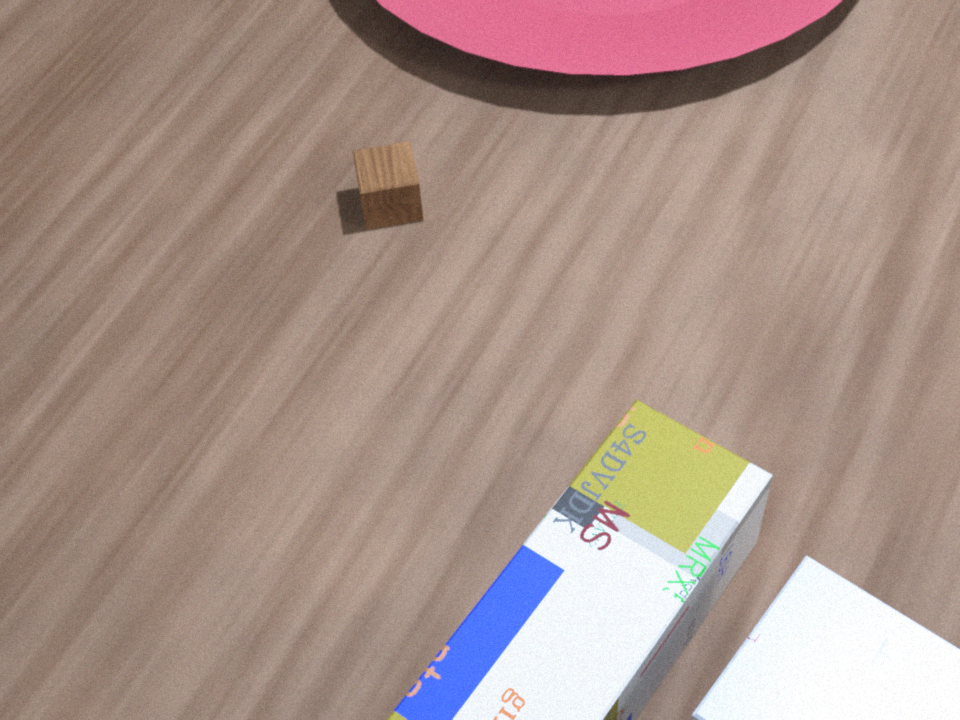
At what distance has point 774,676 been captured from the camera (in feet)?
1.119

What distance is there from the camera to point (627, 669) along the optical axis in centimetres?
35.8

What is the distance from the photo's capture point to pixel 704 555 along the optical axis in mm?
375

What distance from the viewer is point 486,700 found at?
1.164ft

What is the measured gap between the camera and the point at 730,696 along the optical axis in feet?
1.112

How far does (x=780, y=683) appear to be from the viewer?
0.340 m

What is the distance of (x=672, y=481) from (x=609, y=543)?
0.084ft

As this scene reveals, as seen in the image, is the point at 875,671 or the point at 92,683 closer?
the point at 875,671

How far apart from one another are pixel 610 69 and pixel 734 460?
0.582 feet

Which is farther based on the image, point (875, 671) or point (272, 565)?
point (272, 565)

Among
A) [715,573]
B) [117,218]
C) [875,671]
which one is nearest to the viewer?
[875,671]

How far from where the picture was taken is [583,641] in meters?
0.362

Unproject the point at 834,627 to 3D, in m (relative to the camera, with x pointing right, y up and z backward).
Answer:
(0.086, -0.065, -0.348)

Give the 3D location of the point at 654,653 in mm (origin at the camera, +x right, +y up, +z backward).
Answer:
(45, -75, -367)

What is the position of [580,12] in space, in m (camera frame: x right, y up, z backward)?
(0.038, 0.133, -0.549)

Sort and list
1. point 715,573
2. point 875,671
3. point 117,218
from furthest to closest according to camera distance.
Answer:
point 117,218, point 715,573, point 875,671

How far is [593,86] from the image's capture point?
532 millimetres

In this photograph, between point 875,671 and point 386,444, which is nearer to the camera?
point 875,671

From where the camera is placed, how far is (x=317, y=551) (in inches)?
16.79

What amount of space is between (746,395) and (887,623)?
117 mm

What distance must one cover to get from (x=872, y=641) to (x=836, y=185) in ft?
0.664

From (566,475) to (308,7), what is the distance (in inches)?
9.25

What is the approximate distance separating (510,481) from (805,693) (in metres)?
0.127
